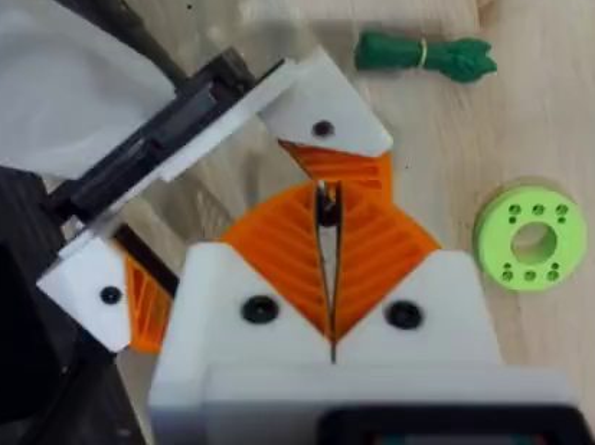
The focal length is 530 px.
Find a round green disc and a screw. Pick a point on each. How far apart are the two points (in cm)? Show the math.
Round green disc: at (532, 229), depth ≈ 44.2 cm
Screw: at (260, 307), depth ≈ 14.2 cm
Offset in the image plane ≈ 19.5 cm
Depth offset = 44.2 − 14.2 = 30.0 cm
Distance = √(offset in the image plane² + depth offset²) = √(19.5² + 30.0²) = 35.8 cm
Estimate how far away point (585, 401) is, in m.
0.49
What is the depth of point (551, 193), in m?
0.42
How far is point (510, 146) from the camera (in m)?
0.42
